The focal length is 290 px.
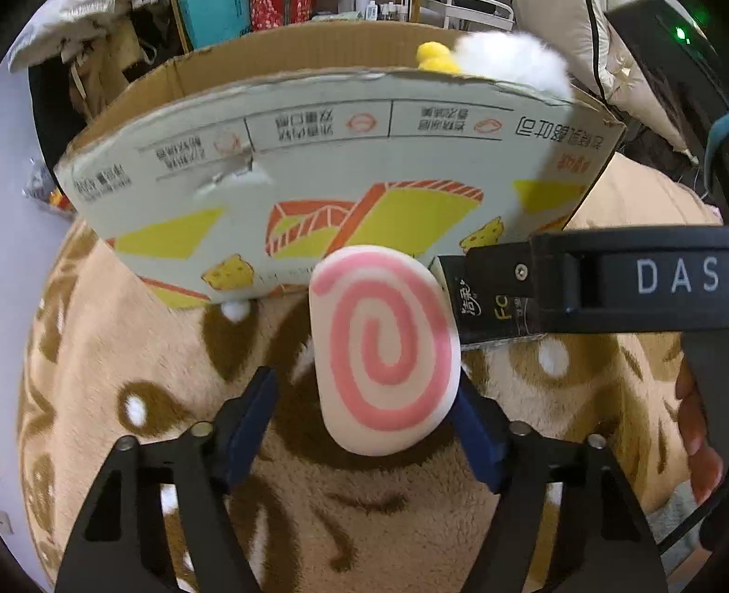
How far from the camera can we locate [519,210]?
4.66 inches

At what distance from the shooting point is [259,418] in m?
0.089

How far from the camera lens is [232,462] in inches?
2.50

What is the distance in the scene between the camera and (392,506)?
111 millimetres

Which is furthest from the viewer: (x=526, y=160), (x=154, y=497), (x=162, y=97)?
(x=162, y=97)

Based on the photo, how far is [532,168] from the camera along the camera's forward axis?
0.311 ft

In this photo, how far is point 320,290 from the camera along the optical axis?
10.5 cm

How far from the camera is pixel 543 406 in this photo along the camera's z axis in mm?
132

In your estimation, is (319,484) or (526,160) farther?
(319,484)

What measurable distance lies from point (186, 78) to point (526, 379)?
29.4 centimetres

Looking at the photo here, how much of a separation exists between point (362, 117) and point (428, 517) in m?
0.166

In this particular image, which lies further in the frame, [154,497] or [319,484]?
[319,484]

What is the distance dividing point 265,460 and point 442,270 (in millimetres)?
128

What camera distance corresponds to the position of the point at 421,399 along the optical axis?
8.9 cm

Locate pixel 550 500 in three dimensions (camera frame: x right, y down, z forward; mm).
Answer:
(108, 118, 107)

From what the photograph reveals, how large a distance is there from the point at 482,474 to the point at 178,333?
15.9 cm

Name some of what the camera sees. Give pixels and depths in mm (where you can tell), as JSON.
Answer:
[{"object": "pink spiral", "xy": [388, 356], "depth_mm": 94}, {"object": "cardboard box", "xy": [318, 156], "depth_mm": 79}, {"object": "beige rug", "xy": [109, 328]}]

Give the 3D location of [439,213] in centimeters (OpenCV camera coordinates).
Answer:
(3.1, -3.4, 11.3)
